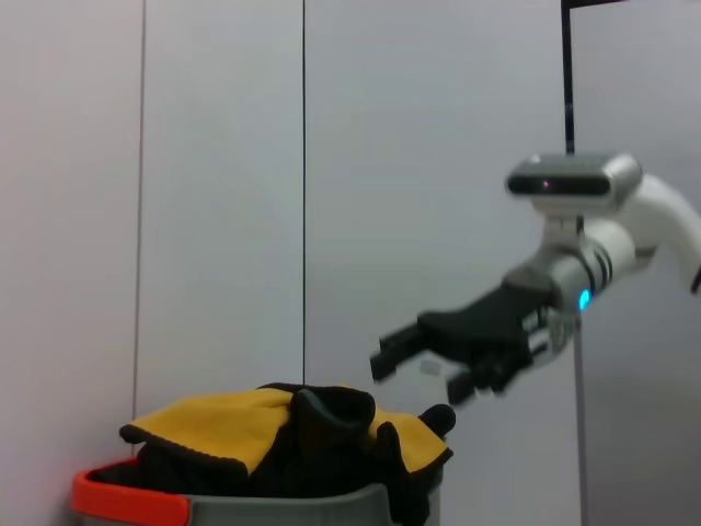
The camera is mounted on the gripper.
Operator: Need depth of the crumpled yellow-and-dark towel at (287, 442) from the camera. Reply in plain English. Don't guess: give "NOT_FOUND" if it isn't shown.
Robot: 22.6 in, roughly.
